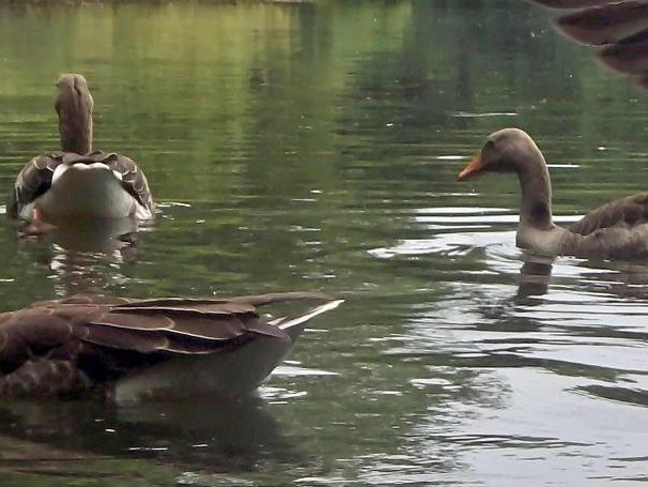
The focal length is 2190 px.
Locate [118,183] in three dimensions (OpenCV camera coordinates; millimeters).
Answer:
(-1089, -318, 11704)

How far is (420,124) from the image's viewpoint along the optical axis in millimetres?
19283

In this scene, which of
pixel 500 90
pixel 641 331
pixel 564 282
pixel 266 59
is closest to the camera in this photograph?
pixel 641 331

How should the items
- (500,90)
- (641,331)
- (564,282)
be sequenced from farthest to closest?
(500,90), (564,282), (641,331)

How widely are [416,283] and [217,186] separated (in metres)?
4.32

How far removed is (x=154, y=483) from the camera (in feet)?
19.6

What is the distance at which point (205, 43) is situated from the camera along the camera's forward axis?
3513cm

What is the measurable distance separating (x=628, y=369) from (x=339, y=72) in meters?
20.3

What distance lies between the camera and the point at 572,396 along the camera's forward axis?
23.2ft

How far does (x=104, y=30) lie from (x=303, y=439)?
106 feet

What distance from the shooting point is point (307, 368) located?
771cm

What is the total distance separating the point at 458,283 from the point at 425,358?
2.08 m

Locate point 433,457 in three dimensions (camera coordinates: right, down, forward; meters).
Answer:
(0.31, 0.61, 6.21)

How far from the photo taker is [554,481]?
590 cm

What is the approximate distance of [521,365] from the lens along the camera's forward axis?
7.68m

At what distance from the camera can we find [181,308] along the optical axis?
6.92 metres

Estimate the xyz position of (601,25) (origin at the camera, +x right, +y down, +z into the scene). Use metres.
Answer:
(0.75, -0.59, 5.91)

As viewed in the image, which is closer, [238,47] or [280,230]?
[280,230]

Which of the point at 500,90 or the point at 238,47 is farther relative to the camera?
the point at 238,47

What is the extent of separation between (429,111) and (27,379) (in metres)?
14.1

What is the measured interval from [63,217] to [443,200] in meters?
2.70

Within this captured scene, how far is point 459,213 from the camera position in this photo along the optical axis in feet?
42.4
